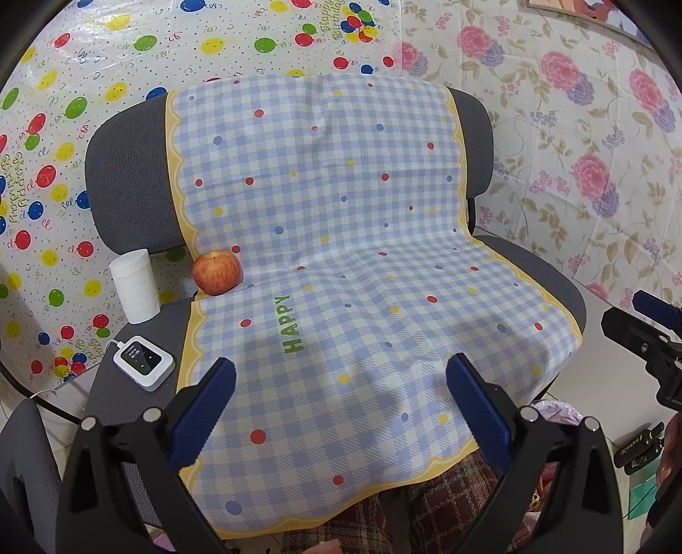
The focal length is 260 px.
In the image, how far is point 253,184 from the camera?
380mm

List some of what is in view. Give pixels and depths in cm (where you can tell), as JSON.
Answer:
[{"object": "pale purple bag", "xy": [559, 412]}, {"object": "red apple", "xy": [218, 273], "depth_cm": 38.0}, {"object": "grey chair", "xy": [128, 171], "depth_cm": 29.3}, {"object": "white paper roll", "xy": [134, 286], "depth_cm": 31.7}, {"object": "blue checked cloth", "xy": [341, 256], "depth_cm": 49.5}]

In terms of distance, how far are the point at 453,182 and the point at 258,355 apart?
0.52 metres

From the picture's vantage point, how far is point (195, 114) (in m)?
0.31

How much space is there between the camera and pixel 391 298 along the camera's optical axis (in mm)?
359

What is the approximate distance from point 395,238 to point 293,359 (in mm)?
346

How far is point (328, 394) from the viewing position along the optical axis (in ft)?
0.81

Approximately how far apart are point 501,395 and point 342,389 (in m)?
0.20

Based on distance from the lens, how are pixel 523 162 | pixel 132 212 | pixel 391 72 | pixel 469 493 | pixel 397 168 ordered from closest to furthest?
1. pixel 469 493
2. pixel 132 212
3. pixel 397 168
4. pixel 523 162
5. pixel 391 72

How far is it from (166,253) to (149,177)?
0.773 feet

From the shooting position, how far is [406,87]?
0.41m

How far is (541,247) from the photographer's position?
565mm

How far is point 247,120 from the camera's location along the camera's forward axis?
0.34 meters

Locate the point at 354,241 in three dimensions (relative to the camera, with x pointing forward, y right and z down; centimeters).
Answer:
(51.1, 2.9, -9.1)

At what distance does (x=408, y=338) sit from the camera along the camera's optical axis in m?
0.30

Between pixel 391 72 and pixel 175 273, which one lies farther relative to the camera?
pixel 391 72

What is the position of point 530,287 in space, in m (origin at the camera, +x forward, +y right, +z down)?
(0.384, 0.344, 0.000)

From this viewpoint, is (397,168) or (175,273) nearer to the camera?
(397,168)
